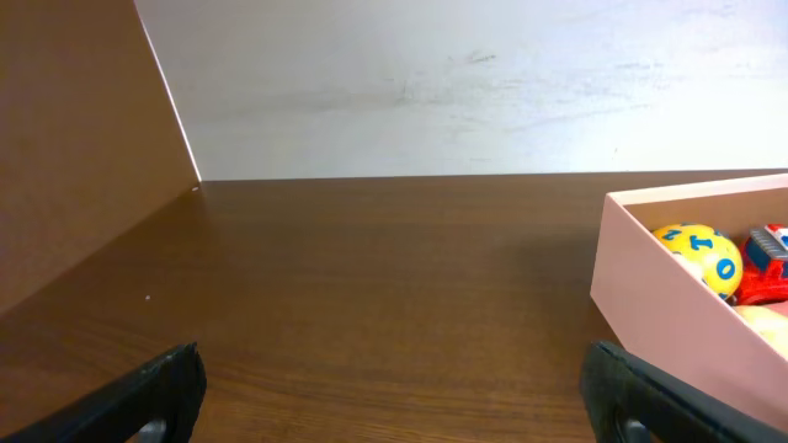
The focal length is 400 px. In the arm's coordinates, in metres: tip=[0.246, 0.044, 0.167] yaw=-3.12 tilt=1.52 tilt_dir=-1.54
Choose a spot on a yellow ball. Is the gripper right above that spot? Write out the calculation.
Yellow ball: at (704, 250)
Spot straight below the gripper: below the picture
Gap right in the picture ≈ 0.206 m
Gap up in the picture ≈ 0.166 m
Picture right, in the arm's axes = (cos(yaw), sin(yaw)) = (cos(-3.12), sin(-3.12)) = (-1.000, -0.022)
Picture up, in the arm's axes = (-sin(yaw), cos(yaw)) = (0.022, -1.000)
Move = gap right × picture right + gap up × picture up = 0.206 × (-1.000, -0.022) + 0.166 × (0.022, -1.000) = (-0.202, -0.171) m
Goal = tip + move = (0.246, 0.044) + (-0.202, -0.171) = (0.044, -0.127) m
Length of the move = √((-0.202)² + (-0.171)²) = 0.265 m
Lined up (within 0.02 m)? 0.265 ≥ 0.02, so no
